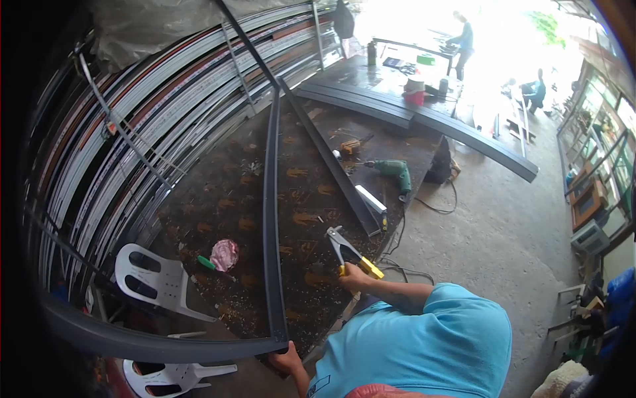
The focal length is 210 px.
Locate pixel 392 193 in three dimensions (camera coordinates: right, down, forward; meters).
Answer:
(0.228, -0.008, 0.822)

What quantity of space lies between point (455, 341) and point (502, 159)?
3.799ft

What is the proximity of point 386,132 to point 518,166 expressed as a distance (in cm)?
84.0

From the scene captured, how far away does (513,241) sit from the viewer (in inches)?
51.81

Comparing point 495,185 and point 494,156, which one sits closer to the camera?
point 494,156

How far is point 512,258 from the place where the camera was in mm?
1226

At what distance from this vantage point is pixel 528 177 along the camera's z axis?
807 mm

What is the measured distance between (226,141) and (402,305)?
1.363 meters

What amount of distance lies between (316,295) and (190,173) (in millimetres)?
1163

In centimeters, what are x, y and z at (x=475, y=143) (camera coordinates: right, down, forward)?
(77.4, -29.2, 92.3)

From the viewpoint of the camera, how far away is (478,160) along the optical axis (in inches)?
70.43

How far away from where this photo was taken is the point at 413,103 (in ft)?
3.562

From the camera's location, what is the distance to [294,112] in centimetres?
125.3

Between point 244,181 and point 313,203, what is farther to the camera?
point 244,181

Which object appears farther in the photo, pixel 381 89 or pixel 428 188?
pixel 428 188

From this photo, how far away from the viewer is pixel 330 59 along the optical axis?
89.00 inches

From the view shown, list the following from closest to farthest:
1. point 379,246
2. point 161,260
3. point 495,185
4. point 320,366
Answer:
point 320,366 → point 379,246 → point 161,260 → point 495,185

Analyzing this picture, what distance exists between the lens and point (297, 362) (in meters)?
0.449

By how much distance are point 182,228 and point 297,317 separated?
74.0 centimetres

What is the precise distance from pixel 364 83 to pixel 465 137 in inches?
34.87

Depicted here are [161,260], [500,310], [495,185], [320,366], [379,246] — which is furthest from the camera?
[495,185]

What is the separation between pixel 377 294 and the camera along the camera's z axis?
472 mm

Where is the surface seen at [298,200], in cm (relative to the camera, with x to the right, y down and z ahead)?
(-15.9, 2.3, 85.3)
